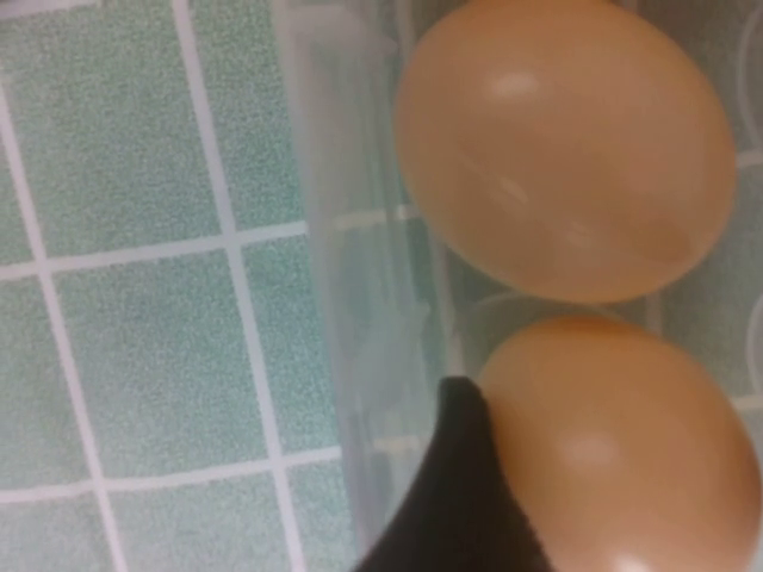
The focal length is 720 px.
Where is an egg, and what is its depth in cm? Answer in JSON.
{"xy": [565, 143], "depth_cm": 10.1}
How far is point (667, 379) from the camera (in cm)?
11.3
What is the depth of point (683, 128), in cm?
10.1
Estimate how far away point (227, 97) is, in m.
0.135
